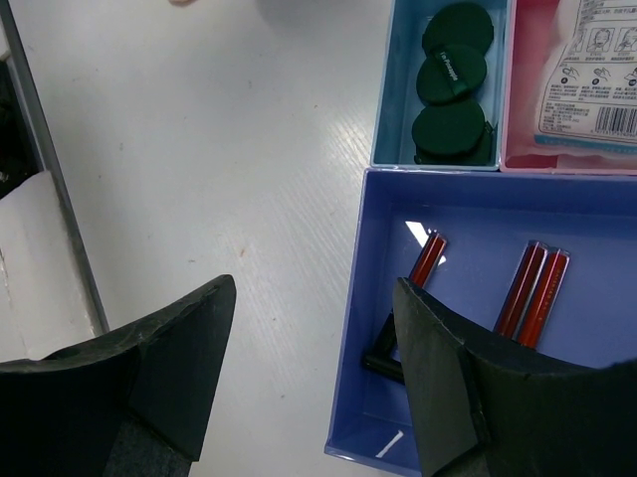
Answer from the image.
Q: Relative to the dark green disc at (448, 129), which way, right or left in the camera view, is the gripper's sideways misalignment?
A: Left
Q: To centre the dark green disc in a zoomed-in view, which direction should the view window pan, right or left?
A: Right
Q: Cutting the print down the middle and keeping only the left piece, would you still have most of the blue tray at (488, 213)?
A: No
